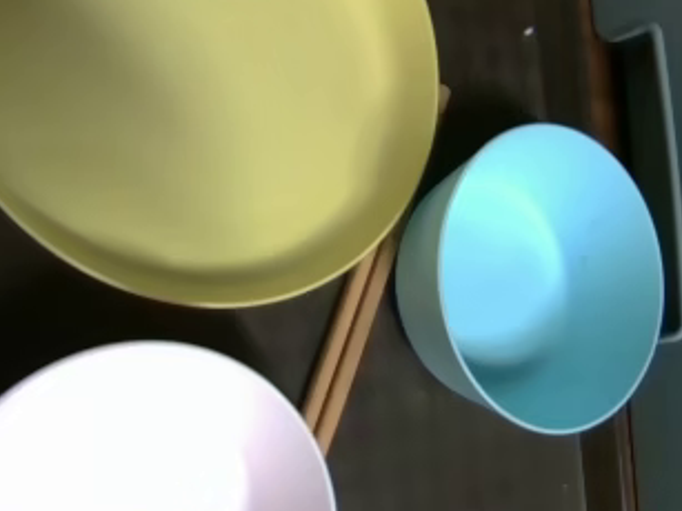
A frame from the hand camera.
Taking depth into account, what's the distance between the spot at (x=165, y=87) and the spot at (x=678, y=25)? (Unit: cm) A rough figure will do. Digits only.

23

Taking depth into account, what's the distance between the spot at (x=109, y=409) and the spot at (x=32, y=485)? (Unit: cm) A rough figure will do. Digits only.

3

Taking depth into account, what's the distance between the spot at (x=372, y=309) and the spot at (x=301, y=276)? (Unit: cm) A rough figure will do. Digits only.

4

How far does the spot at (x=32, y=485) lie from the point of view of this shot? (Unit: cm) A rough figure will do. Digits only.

22

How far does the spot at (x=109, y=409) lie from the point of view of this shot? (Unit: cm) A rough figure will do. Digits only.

23

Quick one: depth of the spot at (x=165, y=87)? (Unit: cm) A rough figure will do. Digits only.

26

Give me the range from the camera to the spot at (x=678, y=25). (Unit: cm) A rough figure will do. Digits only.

34

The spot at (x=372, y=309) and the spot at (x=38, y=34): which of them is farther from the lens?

spot at (x=372, y=309)

